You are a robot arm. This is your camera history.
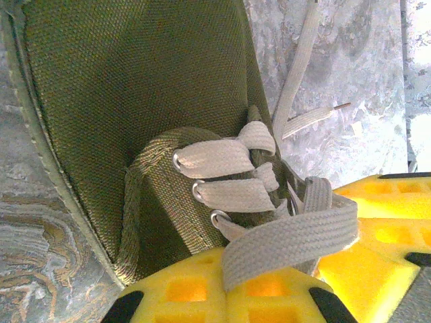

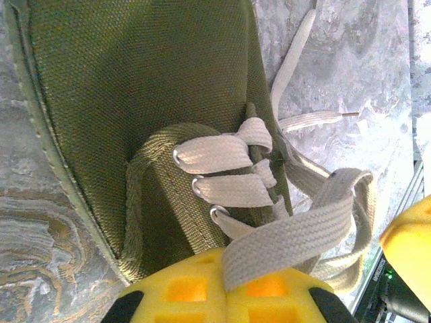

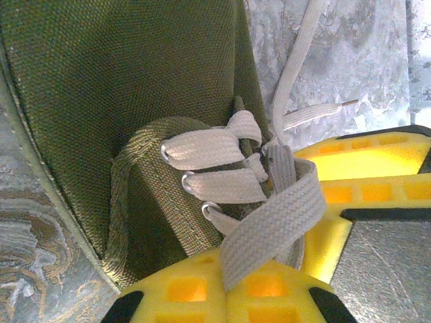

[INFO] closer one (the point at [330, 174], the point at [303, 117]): the point at [330, 174]
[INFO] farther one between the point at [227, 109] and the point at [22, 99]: the point at [227, 109]
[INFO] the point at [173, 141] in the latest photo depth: 0.078 m
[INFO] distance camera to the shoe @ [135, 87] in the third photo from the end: 0.092 m
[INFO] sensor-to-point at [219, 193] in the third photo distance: 0.079 m
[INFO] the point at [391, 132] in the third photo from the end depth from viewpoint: 0.422 m
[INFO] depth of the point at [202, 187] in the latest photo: 0.080 m
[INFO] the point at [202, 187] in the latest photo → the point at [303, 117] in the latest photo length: 0.168 m
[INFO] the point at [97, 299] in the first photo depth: 0.116 m
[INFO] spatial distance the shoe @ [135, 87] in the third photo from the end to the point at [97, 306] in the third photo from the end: 0.097 m
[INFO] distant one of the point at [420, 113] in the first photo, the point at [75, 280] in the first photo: the point at [420, 113] in the first photo
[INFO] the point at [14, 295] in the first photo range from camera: 0.095 m
